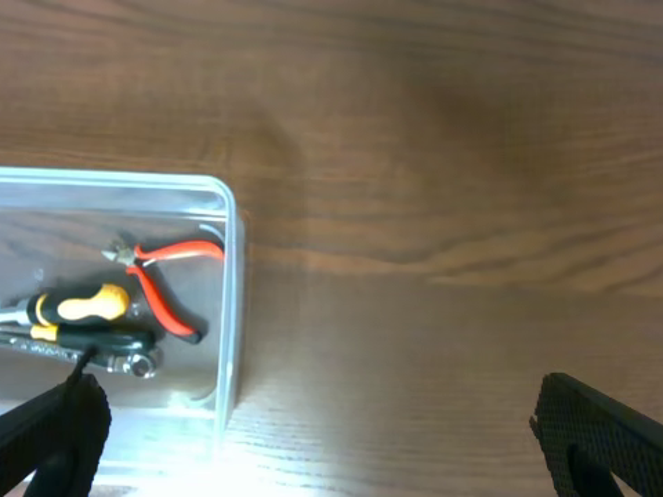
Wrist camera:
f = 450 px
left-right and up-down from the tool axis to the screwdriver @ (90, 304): 6.9 in to the left, then 4.4 in down
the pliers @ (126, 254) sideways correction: 6.3 in to the left
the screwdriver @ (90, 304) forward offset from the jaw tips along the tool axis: 8.6 in
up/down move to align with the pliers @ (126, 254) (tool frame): 3.4 in down
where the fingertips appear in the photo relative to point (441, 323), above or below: below
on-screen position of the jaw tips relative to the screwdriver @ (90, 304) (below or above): below
